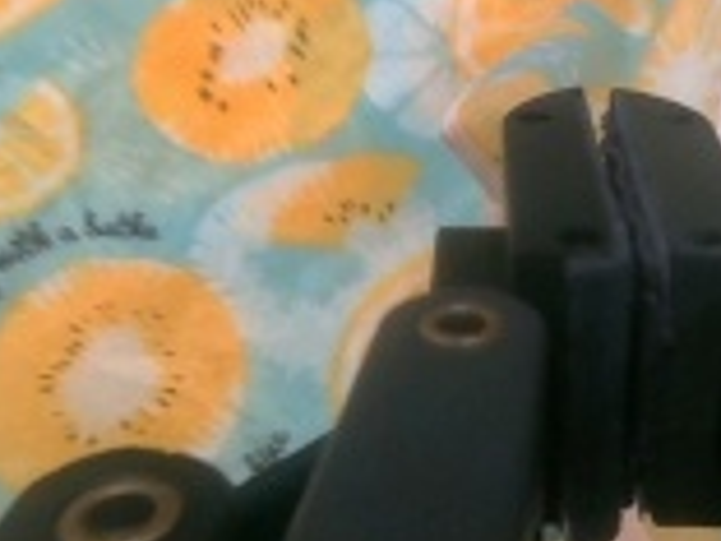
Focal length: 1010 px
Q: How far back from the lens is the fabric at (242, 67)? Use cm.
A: 20.0
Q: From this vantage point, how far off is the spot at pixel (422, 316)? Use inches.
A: 3.3
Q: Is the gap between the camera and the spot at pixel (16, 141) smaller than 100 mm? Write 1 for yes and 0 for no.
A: 0
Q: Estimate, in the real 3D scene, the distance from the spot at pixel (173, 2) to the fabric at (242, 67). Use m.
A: 0.021
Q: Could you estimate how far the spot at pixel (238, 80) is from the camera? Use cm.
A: 19.9
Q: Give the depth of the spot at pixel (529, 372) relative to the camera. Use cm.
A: 7.5
